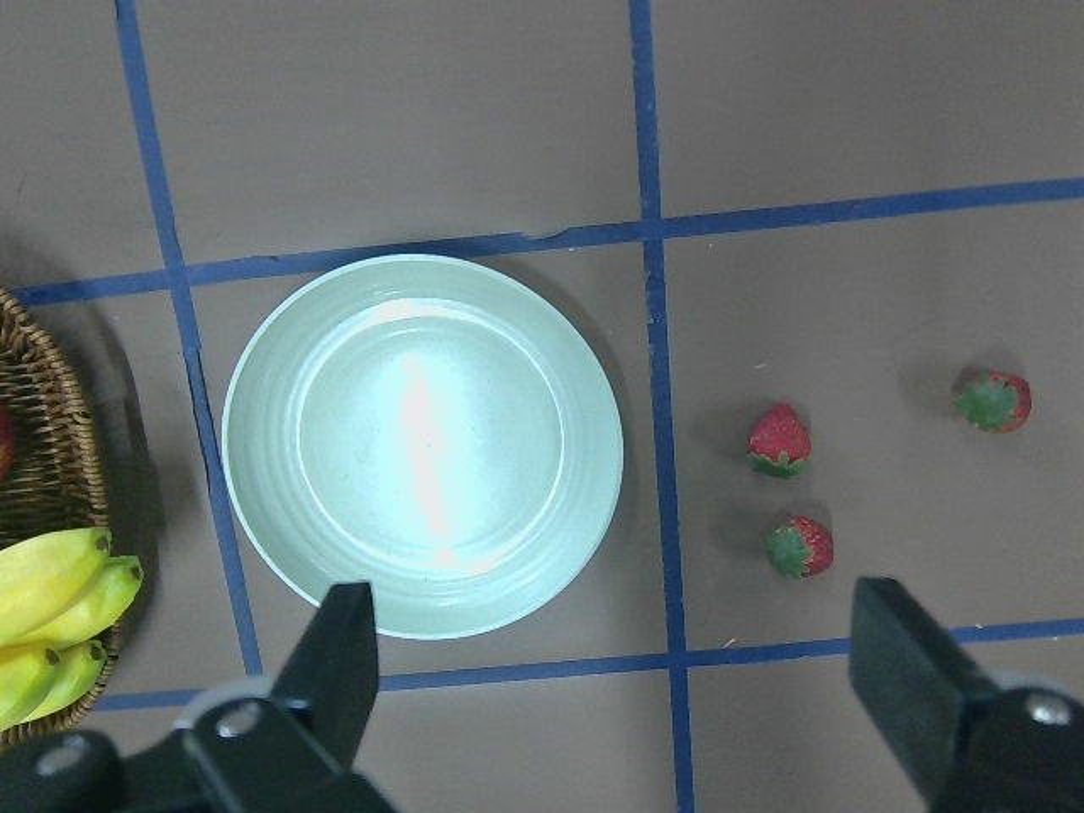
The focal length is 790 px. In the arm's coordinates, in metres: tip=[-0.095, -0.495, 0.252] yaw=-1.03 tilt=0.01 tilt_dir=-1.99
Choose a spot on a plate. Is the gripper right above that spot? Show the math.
Plate: at (424, 424)
Going straight down, the gripper lands at: (586, 380)
Error right in the image: about -0.083 m
Error up in the image: about -0.024 m
Image right, in the arm's axes = (cos(yaw), sin(yaw)) = (cos(-1.03), sin(-1.03)) = (0.515, -0.857)
Image up, in the arm's axes = (-sin(yaw), cos(yaw)) = (0.857, 0.515)
Move = error right * image right + error up * image up = -0.083 * (0.515, -0.857) + (-0.024) * (0.857, 0.515) = (-0.063, 0.059) m
Target = tip + move = (-0.095, -0.495) + (-0.063, 0.059) = (-0.158, -0.436) m
Length of the move = sqrt((-0.063)^2 + 0.059^2) = 0.086 m
Lined up (within 0.02 m)? 0.086 >= 0.02, so no
